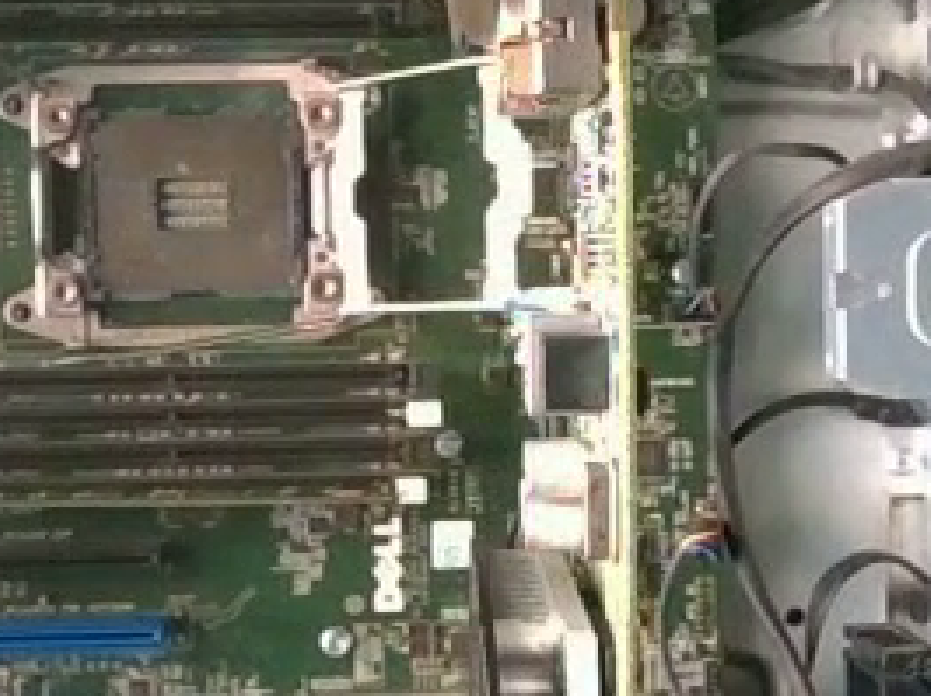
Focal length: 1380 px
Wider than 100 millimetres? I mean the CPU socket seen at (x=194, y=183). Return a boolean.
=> False
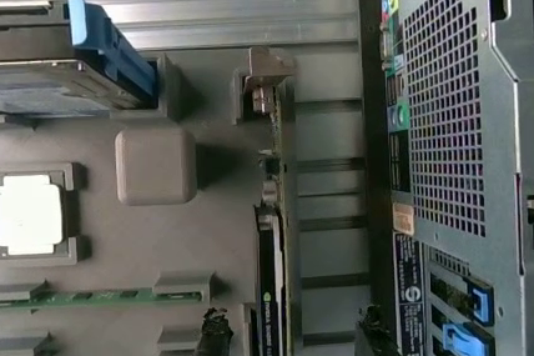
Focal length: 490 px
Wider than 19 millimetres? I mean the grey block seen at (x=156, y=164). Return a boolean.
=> True
